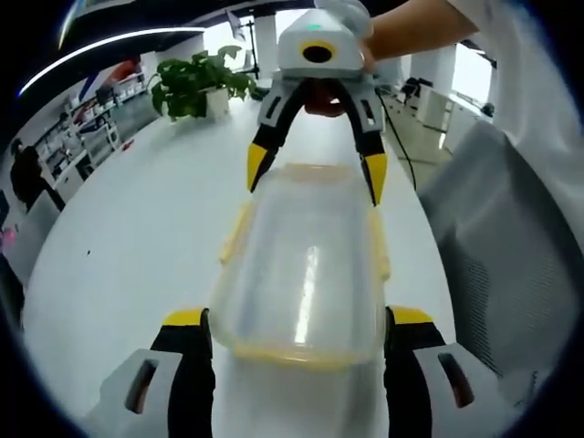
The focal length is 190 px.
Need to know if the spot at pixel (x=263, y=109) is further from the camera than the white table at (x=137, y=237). No
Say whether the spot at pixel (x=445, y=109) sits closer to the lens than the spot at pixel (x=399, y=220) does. No
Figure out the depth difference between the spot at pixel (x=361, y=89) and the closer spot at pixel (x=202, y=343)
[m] Approximately 0.08 m
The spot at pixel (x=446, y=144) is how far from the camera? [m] Approximately 2.07 m
